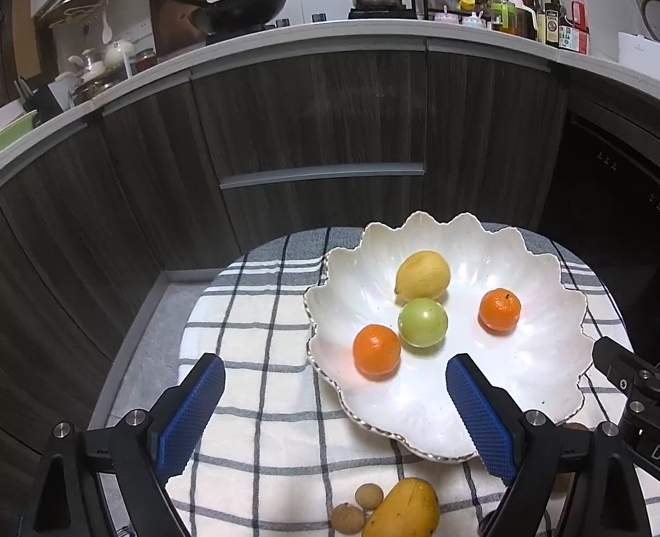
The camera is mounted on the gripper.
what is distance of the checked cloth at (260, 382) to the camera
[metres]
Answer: Roughly 0.279 metres.
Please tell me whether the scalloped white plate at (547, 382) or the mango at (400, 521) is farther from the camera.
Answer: The scalloped white plate.
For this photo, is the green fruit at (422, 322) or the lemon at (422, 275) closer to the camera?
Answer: The green fruit.
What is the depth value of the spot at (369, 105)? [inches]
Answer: Roughly 25.5 inches.
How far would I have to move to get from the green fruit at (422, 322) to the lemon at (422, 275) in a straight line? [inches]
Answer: Roughly 2.4 inches.
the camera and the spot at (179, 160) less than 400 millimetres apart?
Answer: No.
